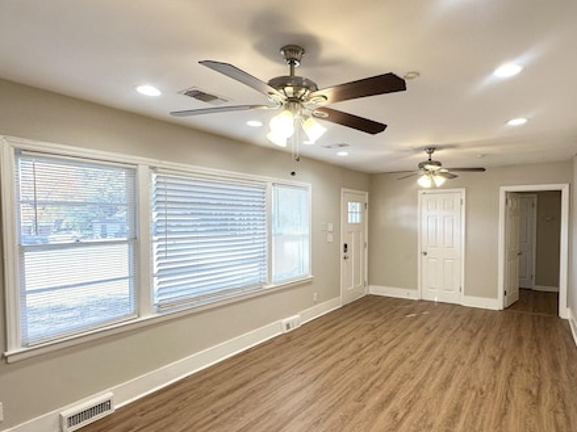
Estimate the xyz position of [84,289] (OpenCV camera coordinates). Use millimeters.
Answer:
(-1589, 598, 3021)

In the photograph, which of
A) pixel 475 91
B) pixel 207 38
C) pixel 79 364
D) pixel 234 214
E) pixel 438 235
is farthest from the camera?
pixel 438 235

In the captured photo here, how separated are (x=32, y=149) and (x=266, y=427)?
263 centimetres

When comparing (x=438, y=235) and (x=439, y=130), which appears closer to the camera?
(x=439, y=130)

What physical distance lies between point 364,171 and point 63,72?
5.08 m

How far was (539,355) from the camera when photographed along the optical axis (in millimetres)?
3604

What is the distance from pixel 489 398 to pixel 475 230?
3.63 metres

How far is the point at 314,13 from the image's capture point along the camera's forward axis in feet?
5.32

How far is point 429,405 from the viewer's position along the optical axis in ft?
9.09

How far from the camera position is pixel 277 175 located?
189 inches

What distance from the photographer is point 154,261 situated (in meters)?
3.49

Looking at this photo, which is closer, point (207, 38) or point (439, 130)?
point (207, 38)

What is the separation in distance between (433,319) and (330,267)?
184cm

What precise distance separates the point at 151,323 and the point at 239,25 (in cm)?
272

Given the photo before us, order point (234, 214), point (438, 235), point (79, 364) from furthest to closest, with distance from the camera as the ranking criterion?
point (438, 235) → point (234, 214) → point (79, 364)

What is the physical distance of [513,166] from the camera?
5.43m

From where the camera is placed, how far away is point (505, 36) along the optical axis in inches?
66.0

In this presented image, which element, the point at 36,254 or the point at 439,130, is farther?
the point at 439,130

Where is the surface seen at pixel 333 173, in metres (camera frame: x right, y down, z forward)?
(0.80, -0.70, 5.91)

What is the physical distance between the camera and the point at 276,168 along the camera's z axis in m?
4.77

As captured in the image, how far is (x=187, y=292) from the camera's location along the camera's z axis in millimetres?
3744

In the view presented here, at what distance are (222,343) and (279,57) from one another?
123 inches

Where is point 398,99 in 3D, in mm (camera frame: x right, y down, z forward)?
(863, -894, 2641)
